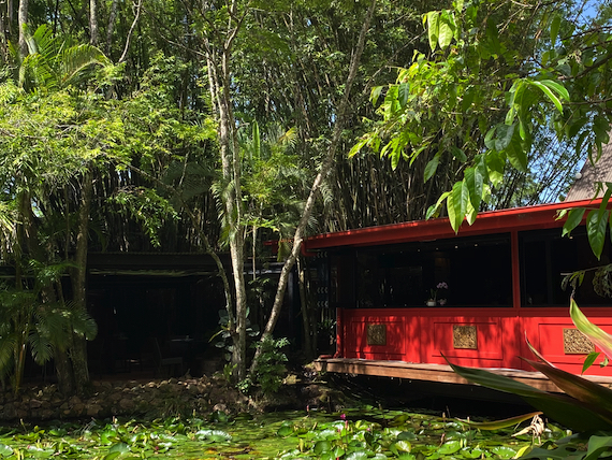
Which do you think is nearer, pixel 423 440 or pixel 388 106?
pixel 388 106

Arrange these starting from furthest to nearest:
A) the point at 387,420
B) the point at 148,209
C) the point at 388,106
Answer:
the point at 148,209, the point at 387,420, the point at 388,106

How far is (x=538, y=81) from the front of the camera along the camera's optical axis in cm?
187

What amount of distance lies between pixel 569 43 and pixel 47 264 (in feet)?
33.3

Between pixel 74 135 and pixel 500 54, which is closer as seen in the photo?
pixel 500 54

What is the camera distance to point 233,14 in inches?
441

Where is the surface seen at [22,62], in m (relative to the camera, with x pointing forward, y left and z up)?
(10.95, 3.95, 2.35)

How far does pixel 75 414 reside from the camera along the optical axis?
36.4 ft

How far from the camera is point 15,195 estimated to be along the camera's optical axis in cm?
1103

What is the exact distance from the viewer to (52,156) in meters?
10.1

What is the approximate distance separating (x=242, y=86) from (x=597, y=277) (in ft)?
44.7

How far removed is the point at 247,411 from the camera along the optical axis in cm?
1144

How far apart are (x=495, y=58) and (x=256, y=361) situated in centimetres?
944

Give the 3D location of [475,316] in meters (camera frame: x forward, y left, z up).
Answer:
(10.15, -2.29, -1.16)

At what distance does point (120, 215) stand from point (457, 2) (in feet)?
47.8

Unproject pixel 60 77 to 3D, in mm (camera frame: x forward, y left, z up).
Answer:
(11008, 3443, 2159)

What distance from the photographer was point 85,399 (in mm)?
11619

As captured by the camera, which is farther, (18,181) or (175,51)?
(175,51)

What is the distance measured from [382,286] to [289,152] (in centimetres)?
322

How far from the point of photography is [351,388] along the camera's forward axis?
12.9m

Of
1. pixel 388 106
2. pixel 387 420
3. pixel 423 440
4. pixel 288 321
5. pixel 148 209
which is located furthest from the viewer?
pixel 288 321

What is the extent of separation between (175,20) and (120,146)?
5.20 metres

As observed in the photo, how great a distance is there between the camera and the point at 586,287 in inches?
491
